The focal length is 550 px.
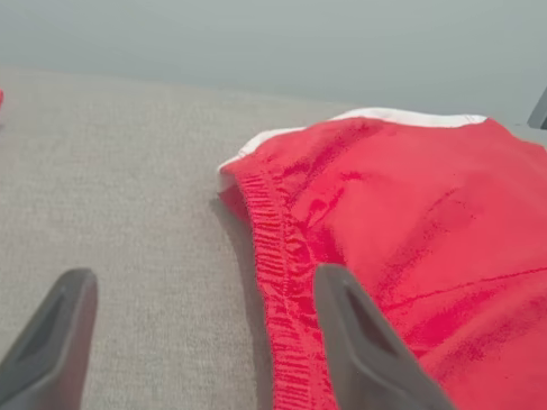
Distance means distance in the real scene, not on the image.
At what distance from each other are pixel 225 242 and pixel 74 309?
0.199 metres

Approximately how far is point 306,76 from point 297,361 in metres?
0.638

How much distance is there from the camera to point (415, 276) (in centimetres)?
28.4

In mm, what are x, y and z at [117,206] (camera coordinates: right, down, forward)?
(-85, 1, 295)

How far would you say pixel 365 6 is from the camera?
75.0cm

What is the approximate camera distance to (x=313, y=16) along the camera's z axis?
74.6 centimetres

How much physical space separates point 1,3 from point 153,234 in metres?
0.554

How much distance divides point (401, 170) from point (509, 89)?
0.595 meters

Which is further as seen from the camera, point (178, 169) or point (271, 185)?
point (178, 169)

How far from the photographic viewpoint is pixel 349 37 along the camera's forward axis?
77.1 cm

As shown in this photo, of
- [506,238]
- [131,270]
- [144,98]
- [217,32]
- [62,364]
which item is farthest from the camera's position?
[217,32]

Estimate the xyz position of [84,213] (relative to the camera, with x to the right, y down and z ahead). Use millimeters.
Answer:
(-99, 5, 283)

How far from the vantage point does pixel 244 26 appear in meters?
0.742

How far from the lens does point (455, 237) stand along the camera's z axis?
1.047 ft

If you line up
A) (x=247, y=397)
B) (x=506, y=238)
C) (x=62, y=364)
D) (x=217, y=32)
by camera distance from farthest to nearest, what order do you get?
(x=217, y=32)
(x=506, y=238)
(x=247, y=397)
(x=62, y=364)

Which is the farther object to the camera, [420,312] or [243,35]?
[243,35]

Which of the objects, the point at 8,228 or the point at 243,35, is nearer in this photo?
the point at 8,228

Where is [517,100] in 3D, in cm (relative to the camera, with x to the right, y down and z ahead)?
(36.1, -15.4, 87.0)

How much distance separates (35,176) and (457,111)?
27.79 inches

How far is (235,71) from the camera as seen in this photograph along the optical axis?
30.55 inches

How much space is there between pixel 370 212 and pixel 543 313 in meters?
0.097

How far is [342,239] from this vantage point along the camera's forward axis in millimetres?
276

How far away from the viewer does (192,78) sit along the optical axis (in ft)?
2.531
